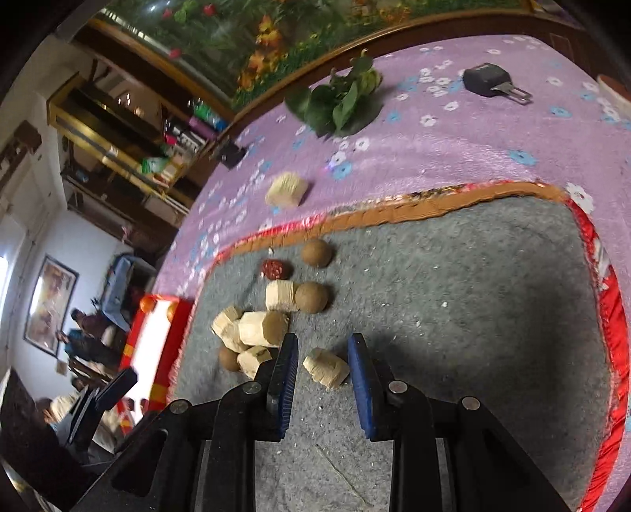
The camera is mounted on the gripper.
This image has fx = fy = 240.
What's the z-distance of the point at (236, 191) from the camera, in centimeters? A rough figure will do.
41
how far away is the point at (394, 343) from the camera in this shot
In centimeters, please. A rough figure will do.
13
What is the distance between the camera and the point at (333, 142), in centimeters? A rough figure will do.
28
